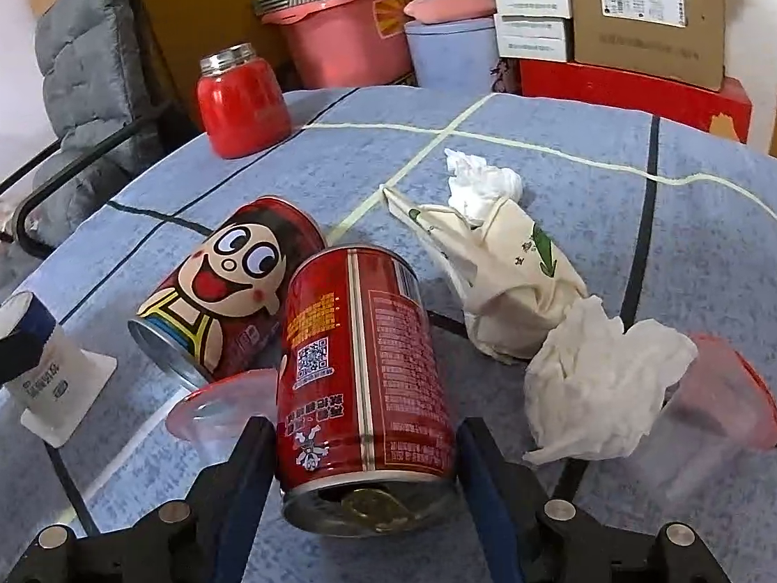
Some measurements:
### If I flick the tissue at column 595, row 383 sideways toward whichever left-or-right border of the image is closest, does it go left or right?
right

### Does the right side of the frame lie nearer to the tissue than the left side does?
yes

